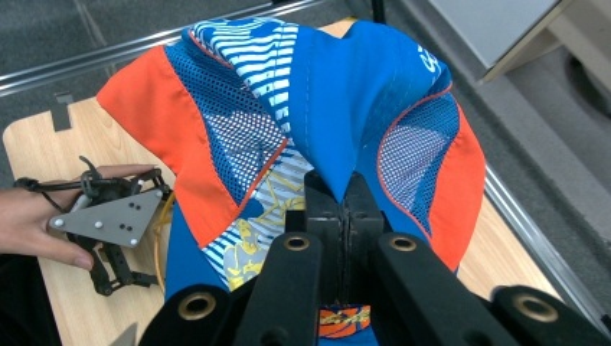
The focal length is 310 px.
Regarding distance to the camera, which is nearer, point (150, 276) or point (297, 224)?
point (297, 224)

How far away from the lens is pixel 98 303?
36.6 cm

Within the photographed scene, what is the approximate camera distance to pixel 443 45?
150.4 cm

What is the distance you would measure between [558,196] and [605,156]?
0.380 m

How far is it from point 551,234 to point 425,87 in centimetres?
144.9

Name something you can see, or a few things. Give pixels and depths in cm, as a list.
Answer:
- cap [238, 123]: 12.0 cm

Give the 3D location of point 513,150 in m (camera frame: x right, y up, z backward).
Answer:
(0.891, 0.094, -1.328)

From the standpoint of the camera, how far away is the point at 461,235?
13.8 centimetres

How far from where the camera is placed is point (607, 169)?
1.372 m

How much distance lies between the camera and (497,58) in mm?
1333

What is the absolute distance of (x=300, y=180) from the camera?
0.118 m

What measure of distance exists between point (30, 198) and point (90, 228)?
0.084 metres

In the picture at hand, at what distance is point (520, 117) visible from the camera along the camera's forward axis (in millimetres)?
1406

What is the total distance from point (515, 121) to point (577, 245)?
556mm

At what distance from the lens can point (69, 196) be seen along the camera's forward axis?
1.010ft

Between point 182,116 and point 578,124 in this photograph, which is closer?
point 182,116

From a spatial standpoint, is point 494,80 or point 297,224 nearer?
point 297,224

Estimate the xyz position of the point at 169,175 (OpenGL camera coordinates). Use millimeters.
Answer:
(-191, -4, -440)
